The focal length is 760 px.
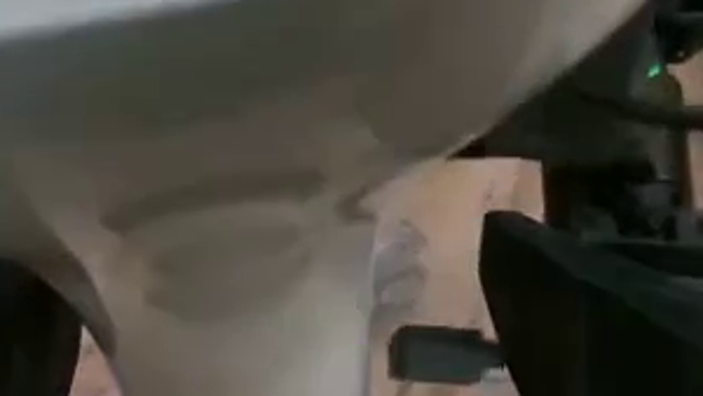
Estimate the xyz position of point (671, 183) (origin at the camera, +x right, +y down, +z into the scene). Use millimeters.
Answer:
(121, -7, 320)

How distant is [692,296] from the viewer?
84mm

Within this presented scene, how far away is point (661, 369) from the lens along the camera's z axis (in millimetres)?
77

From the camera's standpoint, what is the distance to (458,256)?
1.593ft

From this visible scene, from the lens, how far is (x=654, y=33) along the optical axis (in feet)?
0.987

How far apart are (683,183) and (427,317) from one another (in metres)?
0.167

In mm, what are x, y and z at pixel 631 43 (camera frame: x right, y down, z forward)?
(93, -53, 271)

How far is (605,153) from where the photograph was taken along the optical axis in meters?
0.290

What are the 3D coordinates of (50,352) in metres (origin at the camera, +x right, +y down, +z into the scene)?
(-0.035, 0.018, 0.085)

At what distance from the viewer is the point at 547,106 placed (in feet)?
0.870

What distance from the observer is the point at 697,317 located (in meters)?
0.081

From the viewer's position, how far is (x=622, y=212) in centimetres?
31.5

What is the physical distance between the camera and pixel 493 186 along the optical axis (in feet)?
1.758
